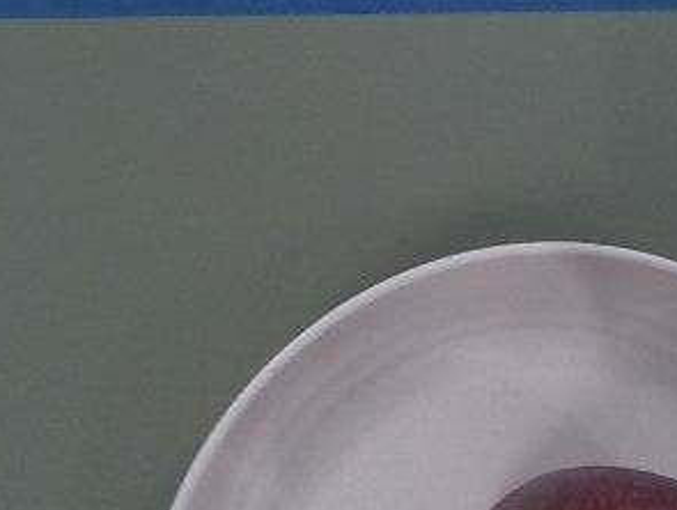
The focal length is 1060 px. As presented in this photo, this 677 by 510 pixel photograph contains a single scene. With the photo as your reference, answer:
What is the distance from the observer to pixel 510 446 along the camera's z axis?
0.282 m

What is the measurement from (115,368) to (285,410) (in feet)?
0.161

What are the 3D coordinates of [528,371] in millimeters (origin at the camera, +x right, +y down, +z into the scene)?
(51, 31, 283)

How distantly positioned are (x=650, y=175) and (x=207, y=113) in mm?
124

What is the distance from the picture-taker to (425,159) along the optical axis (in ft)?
0.956

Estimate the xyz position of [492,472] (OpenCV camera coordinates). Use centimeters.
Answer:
(4.1, 5.7, 28.2)

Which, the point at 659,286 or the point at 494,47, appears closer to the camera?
the point at 659,286

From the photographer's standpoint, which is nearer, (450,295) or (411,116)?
(450,295)

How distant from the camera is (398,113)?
292 millimetres

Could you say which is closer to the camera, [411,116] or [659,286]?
[659,286]

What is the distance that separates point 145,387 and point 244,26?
0.330 feet

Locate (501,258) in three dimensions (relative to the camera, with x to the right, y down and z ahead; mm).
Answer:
(41, 1, 264)

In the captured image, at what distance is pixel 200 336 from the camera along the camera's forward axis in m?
0.287

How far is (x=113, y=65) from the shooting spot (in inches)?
11.43

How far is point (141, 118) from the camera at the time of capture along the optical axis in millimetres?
290

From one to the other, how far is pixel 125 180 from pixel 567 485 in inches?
5.49

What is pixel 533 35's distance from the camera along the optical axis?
294 mm

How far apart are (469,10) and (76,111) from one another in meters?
0.110

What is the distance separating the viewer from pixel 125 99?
29.0 centimetres

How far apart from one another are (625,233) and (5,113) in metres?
0.171

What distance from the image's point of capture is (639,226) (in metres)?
0.292
